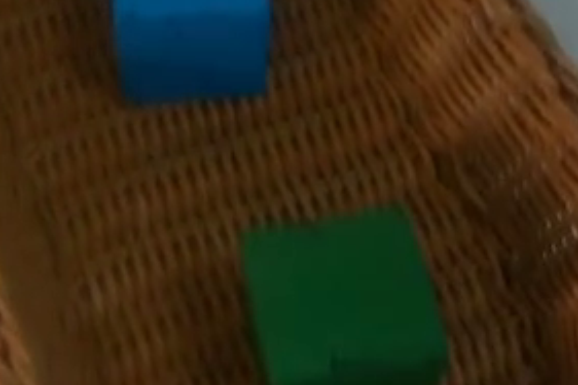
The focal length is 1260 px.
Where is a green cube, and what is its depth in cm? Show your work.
Pixel: (342, 295)
Opposite edges: (255, 337), (437, 305)
Apparent span = √((437 − 255)² + (337 − 305)²) = 185 px
True span ≈ 5.2 cm
Depth = focal length × true span / apparent span = 1260 × 5.2 / 185 = 35.4 cm
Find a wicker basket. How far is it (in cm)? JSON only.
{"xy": [85, 215], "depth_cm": 41.4}
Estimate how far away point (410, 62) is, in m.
0.439
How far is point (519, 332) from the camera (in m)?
0.408
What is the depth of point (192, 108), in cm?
43.5
